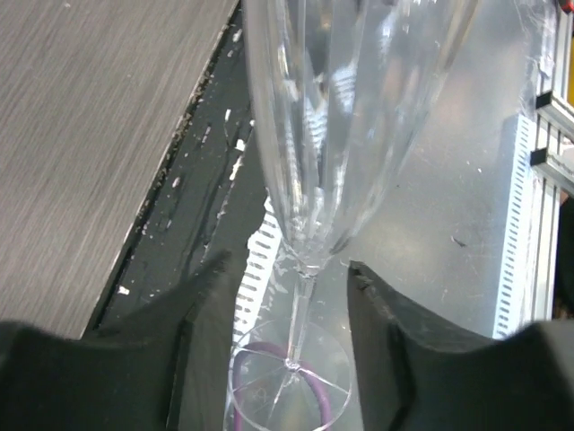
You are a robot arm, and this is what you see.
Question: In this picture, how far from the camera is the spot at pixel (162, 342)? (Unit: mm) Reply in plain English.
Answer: Looking through the camera, the spot at pixel (162, 342) is about 68 mm away.

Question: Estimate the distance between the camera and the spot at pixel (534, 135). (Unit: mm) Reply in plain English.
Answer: The range from the camera to the spot at pixel (534, 135) is 633 mm.

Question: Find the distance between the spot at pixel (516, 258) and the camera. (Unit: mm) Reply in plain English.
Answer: From the lens, the spot at pixel (516, 258) is about 559 mm away.

